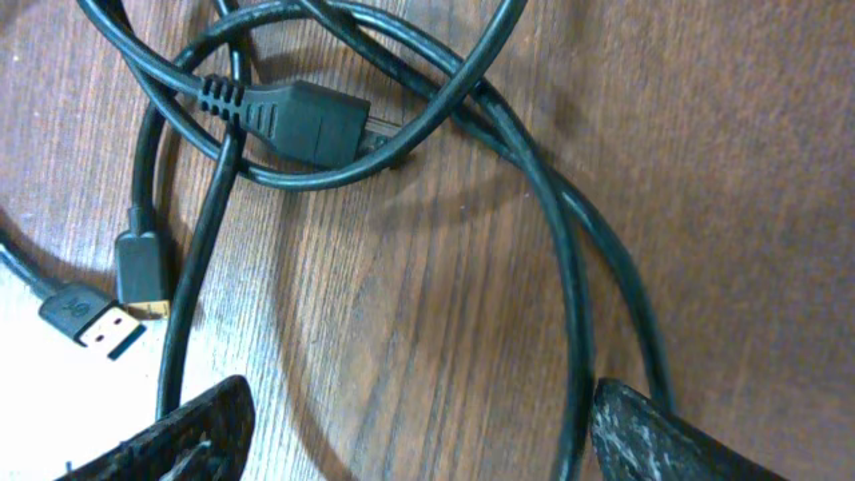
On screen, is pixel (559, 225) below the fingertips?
no
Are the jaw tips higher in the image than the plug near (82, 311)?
no
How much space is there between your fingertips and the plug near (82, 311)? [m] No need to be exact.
roughly 0.11m
